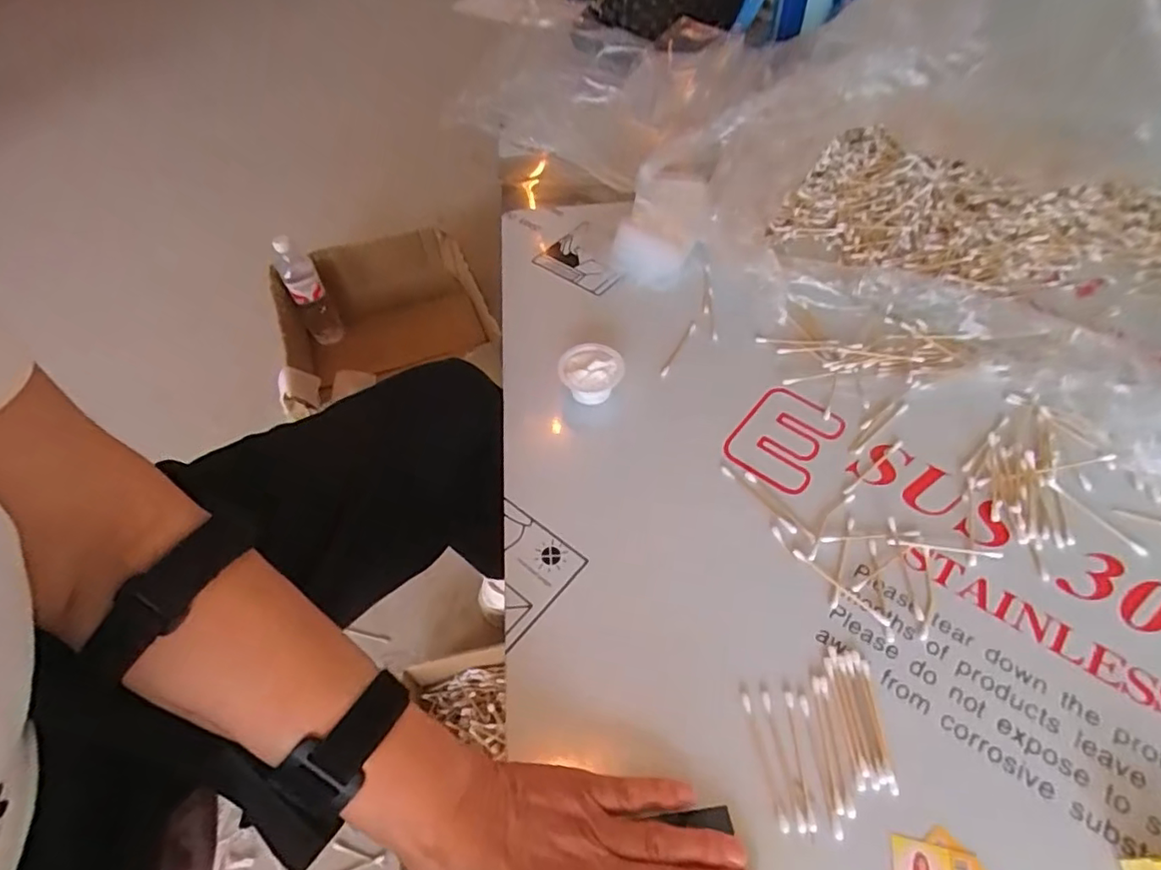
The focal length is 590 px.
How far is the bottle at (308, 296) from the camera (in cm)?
114.8
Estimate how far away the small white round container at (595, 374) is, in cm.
49.7
